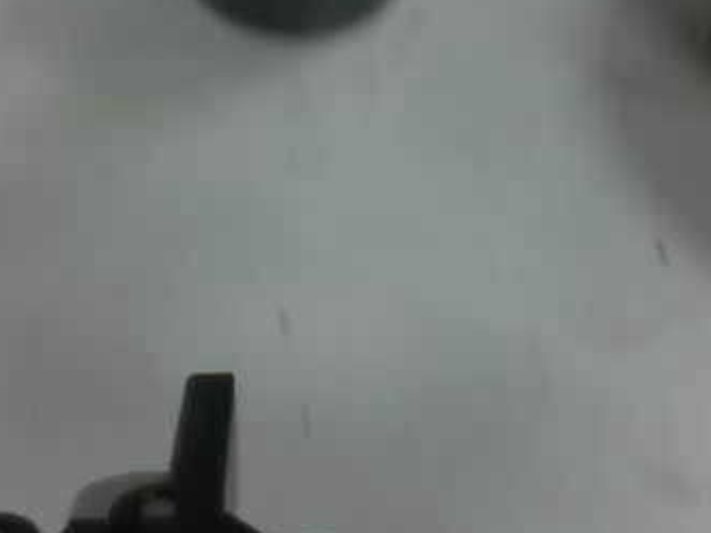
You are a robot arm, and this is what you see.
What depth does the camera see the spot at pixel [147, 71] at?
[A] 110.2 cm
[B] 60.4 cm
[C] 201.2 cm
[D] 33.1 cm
D
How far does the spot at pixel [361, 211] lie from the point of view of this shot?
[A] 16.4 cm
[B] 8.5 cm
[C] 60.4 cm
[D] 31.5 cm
D
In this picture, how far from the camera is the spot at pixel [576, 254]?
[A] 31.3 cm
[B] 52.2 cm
A
